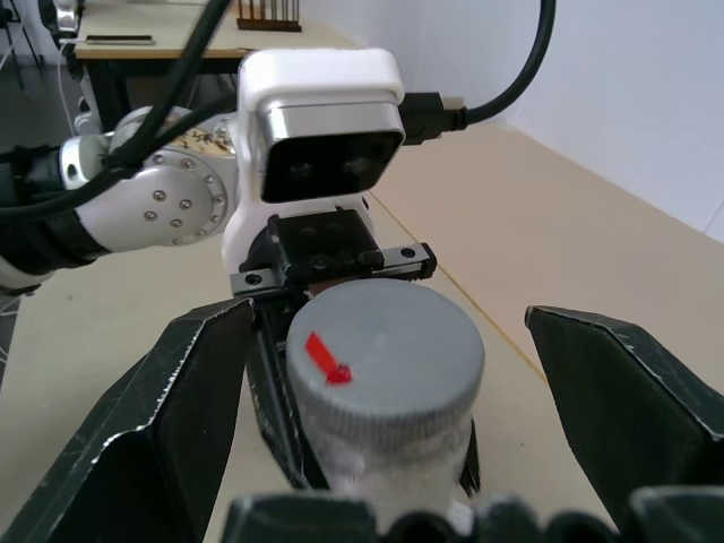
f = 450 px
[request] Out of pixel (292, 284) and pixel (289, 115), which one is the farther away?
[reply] pixel (292, 284)
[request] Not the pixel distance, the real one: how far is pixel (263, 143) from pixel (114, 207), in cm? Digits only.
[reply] 12.2
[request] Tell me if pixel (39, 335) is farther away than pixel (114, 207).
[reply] Yep
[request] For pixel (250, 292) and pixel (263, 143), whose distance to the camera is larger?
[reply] pixel (250, 292)
